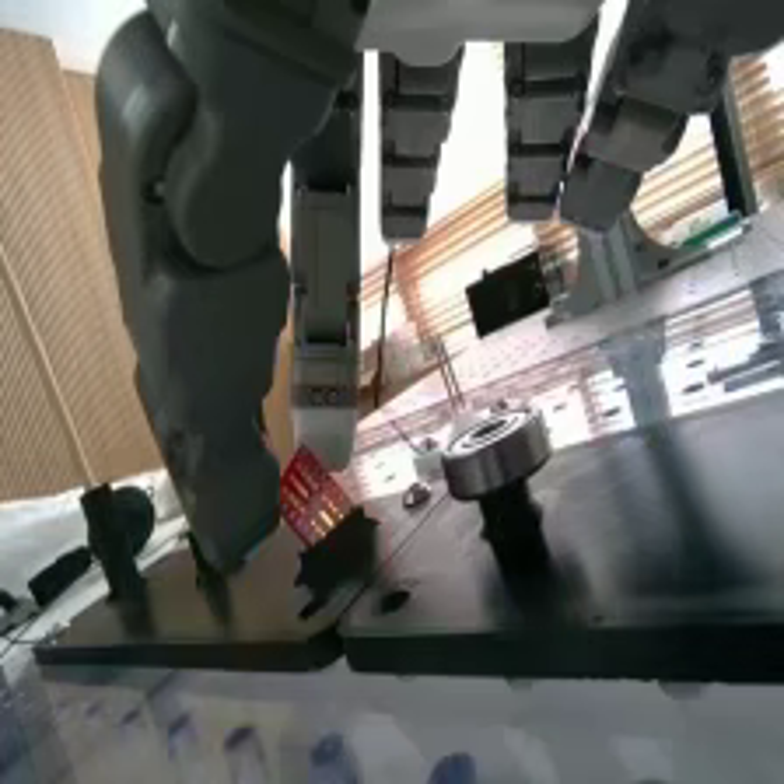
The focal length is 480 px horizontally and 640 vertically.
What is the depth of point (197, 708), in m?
0.114
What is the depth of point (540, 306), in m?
2.531
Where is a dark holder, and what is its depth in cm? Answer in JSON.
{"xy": [348, 551], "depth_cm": 13.9}
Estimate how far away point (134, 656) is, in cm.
15.3
